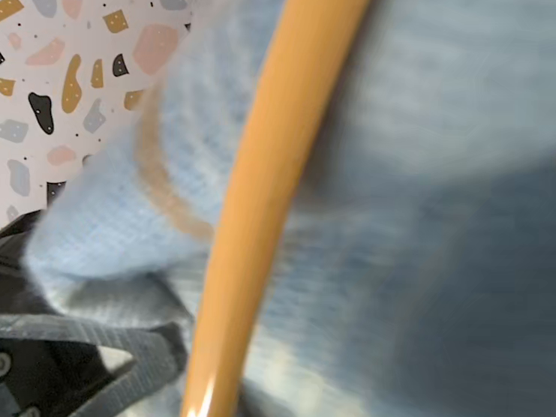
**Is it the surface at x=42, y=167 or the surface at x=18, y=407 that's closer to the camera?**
the surface at x=18, y=407

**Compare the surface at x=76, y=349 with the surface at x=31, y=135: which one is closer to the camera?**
the surface at x=76, y=349

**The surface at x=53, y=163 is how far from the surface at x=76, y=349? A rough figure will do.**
50 cm

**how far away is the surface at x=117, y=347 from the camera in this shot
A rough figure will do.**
15 cm

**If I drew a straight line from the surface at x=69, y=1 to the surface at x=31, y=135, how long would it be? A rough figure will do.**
16 cm

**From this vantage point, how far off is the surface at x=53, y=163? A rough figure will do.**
60 cm

